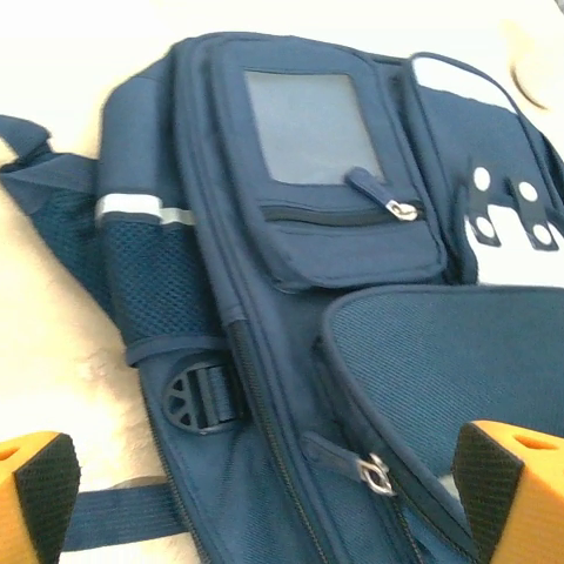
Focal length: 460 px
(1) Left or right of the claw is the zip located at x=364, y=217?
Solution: Right
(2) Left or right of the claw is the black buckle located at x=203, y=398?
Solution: Left
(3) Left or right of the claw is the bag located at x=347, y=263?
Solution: Right
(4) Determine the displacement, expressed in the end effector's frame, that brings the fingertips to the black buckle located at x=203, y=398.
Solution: 2.6 cm to the left; 6.8 cm down; 9.3 cm forward
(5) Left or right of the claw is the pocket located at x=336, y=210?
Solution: Right
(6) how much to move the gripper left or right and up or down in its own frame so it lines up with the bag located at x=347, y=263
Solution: 4.5 cm to the right; 2.7 cm down
